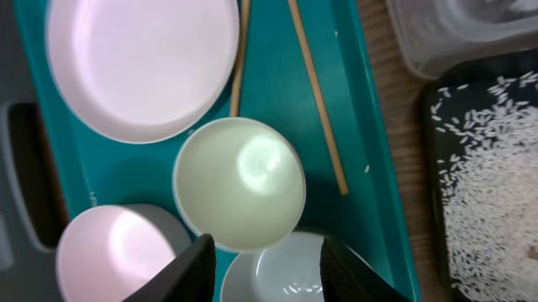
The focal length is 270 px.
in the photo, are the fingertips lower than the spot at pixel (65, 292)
No.
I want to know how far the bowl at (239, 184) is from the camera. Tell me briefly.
Depth: 22.4 cm.
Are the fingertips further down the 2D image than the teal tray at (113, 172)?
Yes.
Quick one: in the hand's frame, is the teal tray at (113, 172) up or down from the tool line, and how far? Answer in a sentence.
Move the gripper 6.2 cm down.
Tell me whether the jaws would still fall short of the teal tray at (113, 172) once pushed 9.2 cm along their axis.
Yes
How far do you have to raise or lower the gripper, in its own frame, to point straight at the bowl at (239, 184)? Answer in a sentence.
Move 4.7 cm down.
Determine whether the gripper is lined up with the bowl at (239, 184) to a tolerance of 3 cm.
No
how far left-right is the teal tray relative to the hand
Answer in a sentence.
I'd say 15.4 cm to the left.
